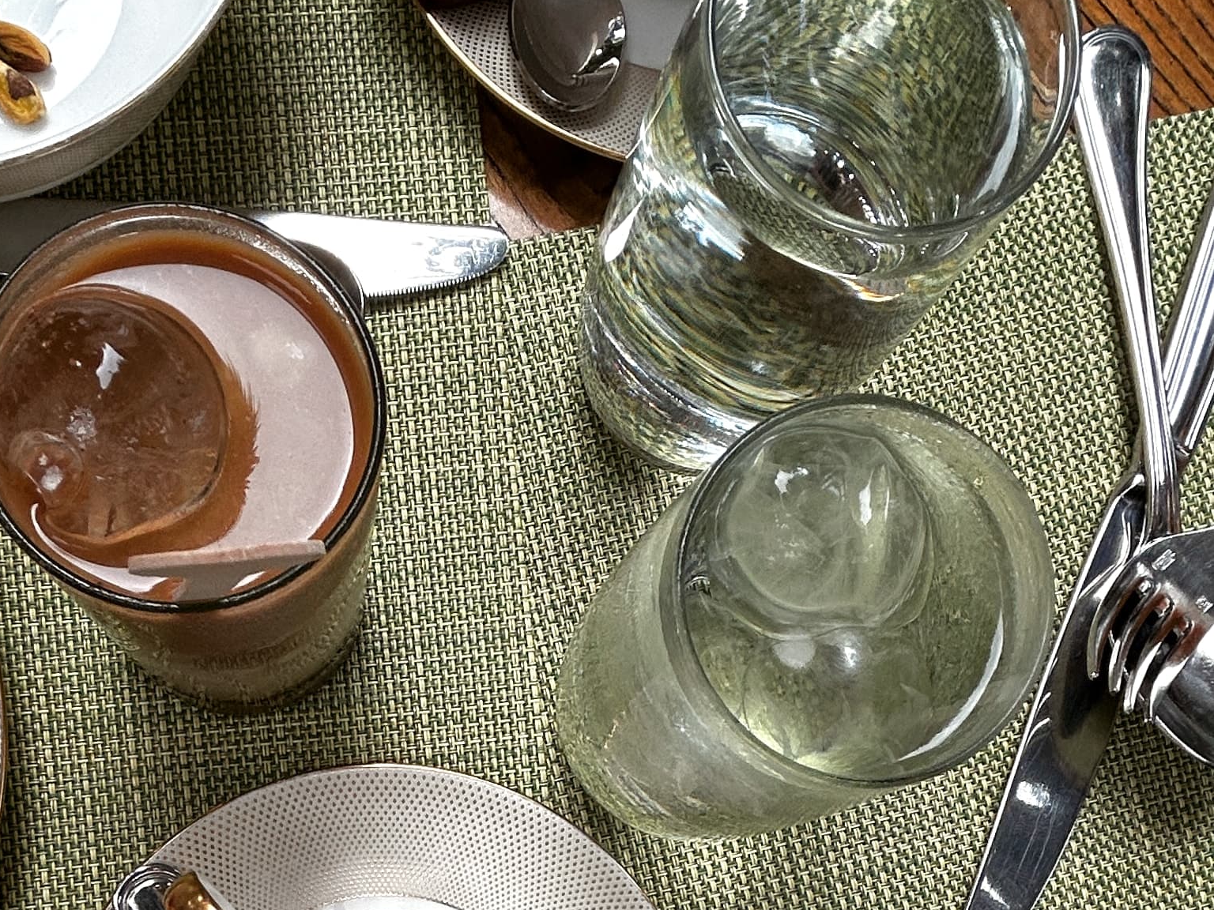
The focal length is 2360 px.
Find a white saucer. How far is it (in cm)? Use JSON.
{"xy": [281, 896], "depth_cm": 52.5}
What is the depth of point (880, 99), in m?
0.519
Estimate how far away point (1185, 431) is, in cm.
55.5
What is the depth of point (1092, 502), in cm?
55.7
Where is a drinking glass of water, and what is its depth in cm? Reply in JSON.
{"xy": [823, 143], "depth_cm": 52.9}
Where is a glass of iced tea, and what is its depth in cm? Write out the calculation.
Pixel: (187, 445)
Endpoints: (96, 217), (289, 695)
Apparent size = √((289 - 96)² + (695 - 217)²) = 515 px
Physical size ≈ 10.7 cm
Depth = focal length × physical size / apparent size = 2360 × 10.7 / 515 = 49.0 cm
